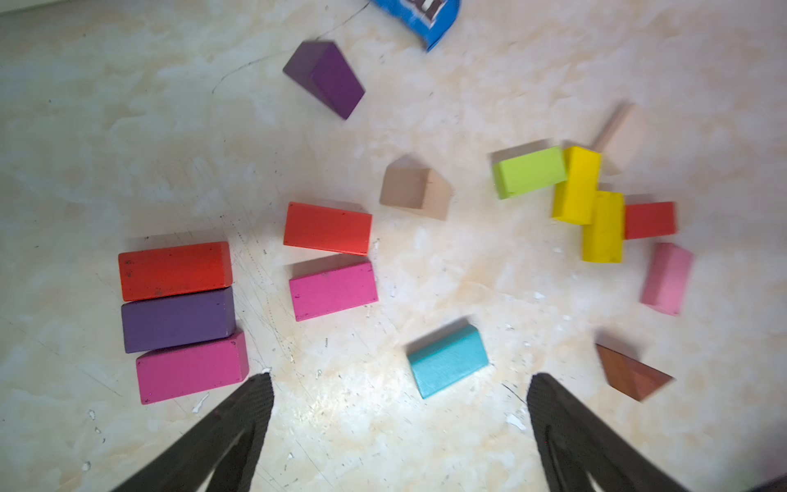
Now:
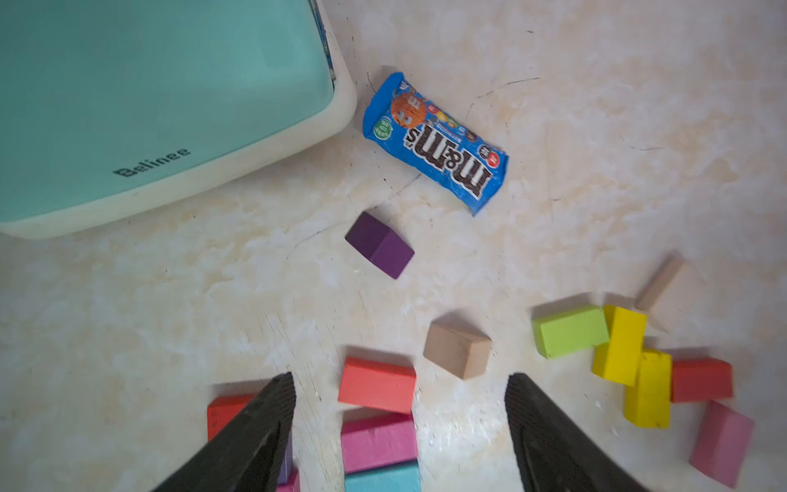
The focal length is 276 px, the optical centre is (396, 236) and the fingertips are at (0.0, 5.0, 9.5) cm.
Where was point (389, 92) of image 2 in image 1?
out of view
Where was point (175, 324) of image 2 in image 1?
[69, 168]
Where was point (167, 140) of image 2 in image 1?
out of view
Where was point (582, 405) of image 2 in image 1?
[542, 251]
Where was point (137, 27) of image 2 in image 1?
out of view
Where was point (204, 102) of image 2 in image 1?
out of view
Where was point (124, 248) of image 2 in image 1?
out of view
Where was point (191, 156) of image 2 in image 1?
out of view
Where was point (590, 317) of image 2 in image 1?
[549, 154]
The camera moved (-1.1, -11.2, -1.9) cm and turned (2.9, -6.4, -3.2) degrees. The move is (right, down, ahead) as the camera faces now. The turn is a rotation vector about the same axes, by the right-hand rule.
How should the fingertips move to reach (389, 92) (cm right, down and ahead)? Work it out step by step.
In image 1: out of view, so can't triangulate
Estimated depth ≈ 23.9 cm
Right of the camera ≈ -0.6 cm
Down from the camera ≈ -11.7 cm
From the fingertips = (right, down, depth) - fingertips = (-0.6, -11.7, 23.9) - (0.0, 5.0, 9.5) = (-0.6, -16.7, 14.4) cm
Between the fingers? no
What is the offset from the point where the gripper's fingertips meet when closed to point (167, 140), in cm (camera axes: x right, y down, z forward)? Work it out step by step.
In image 1: out of view, so can't triangulate
Estimated depth ≈ 16.7 cm
Right of the camera ≈ -13.9 cm
Down from the camera ≈ -5.4 cm
From the fingertips = (right, down, depth) - fingertips = (-13.9, -5.4, 16.7) - (0.0, 5.0, 9.5) = (-13.9, -10.4, 7.2) cm
Between the fingers? no
